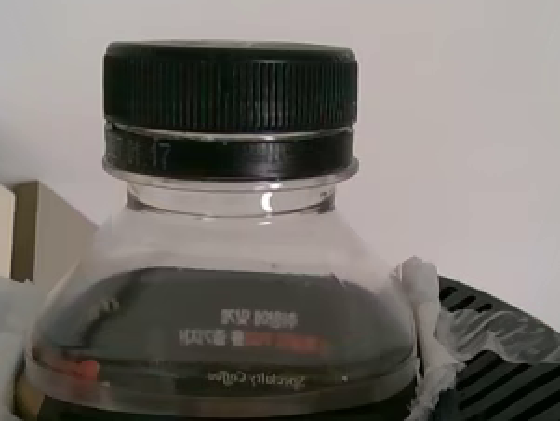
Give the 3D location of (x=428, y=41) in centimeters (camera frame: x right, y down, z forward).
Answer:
(13.1, -14.8, 64.9)

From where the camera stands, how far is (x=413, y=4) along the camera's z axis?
23.95 inches

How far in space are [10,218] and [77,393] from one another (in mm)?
819

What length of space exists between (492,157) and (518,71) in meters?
0.14

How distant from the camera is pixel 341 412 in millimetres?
88

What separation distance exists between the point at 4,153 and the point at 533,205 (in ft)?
2.05

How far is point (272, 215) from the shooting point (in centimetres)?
10.1

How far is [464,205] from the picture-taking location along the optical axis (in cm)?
89.4

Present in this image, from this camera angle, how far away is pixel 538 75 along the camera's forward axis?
0.69 metres

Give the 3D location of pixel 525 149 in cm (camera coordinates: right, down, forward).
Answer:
(26.9, -6.5, 79.5)

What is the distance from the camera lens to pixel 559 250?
1012 millimetres

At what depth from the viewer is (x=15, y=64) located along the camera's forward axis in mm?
675

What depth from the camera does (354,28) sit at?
2.068 ft

